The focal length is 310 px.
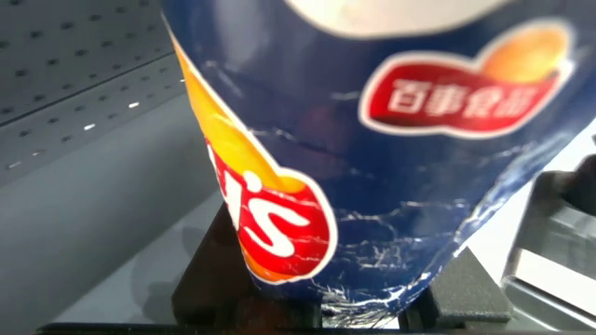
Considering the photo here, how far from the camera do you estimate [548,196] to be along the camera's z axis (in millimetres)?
464

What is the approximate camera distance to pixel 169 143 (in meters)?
0.335

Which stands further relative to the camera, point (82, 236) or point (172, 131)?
point (172, 131)

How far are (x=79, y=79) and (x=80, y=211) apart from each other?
12.7 centimetres

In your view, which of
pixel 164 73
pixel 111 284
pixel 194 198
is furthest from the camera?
pixel 164 73

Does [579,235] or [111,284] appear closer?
[111,284]

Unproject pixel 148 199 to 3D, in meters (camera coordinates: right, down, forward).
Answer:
(-0.138, 0.026, 0.283)

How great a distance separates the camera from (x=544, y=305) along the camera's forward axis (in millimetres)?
357

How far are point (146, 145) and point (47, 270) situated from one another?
0.146 metres

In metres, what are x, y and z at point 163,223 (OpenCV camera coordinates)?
(-0.118, 0.047, 0.269)

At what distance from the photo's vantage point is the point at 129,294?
0.743 ft

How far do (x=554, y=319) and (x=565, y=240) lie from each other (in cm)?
11.4

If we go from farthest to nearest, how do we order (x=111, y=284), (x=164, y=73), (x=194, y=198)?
(x=164, y=73) > (x=194, y=198) > (x=111, y=284)

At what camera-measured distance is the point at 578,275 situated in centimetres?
37.4

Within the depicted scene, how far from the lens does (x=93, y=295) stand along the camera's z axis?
222 millimetres

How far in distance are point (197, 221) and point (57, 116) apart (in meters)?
0.171

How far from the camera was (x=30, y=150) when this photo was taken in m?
0.280

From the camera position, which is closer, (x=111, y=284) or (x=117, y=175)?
(x=111, y=284)

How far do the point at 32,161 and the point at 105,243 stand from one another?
120 mm

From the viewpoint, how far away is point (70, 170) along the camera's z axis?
0.294 metres

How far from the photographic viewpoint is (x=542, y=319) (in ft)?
1.188

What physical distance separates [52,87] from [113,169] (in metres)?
0.089

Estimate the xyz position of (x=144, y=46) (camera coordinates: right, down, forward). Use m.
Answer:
(-0.163, -0.133, 0.324)
